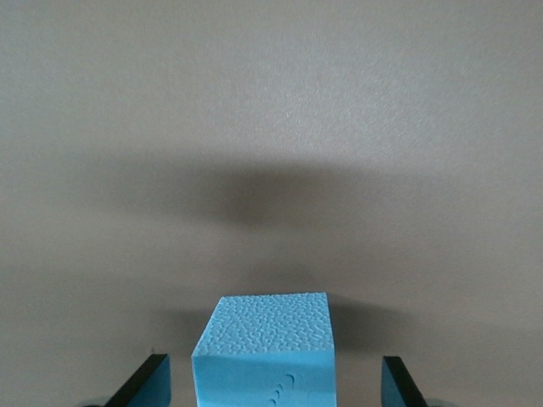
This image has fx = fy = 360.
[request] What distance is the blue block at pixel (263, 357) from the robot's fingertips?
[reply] The blue block at pixel (263, 357) is 3.0 centimetres away.
